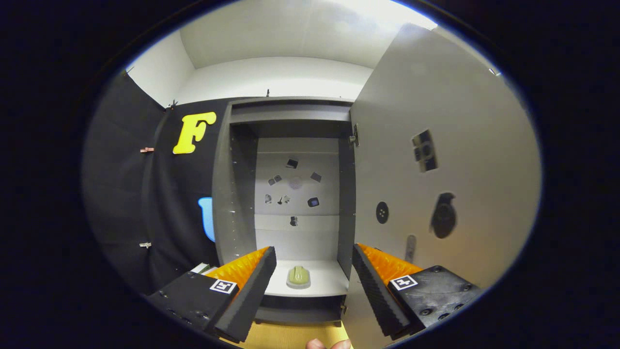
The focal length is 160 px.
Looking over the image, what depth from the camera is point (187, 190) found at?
0.686 m

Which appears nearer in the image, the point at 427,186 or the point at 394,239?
the point at 427,186

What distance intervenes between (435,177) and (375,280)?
0.136 meters

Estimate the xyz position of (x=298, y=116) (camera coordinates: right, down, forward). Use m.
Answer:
(-0.043, -0.201, 0.395)

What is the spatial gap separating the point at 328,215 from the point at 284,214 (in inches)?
6.86

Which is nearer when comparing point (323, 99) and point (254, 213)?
point (323, 99)

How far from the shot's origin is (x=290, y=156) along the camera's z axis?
0.652 meters

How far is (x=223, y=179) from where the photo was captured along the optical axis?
0.363m

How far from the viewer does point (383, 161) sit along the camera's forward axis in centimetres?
25.2

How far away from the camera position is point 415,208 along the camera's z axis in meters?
0.170

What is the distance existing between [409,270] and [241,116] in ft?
1.636

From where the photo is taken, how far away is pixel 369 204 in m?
0.305

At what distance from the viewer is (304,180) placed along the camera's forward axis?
643mm

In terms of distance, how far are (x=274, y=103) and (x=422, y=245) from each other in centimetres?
48.1

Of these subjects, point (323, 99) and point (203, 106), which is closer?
point (323, 99)

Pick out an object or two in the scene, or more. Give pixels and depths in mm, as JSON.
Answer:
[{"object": "white bottom shelf", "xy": [324, 283], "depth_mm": 421}, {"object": "tall grey cabinet", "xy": [290, 203], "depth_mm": 623}]

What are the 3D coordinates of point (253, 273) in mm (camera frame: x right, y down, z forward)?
(-45, 78, 91)

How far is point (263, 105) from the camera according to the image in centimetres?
39.0
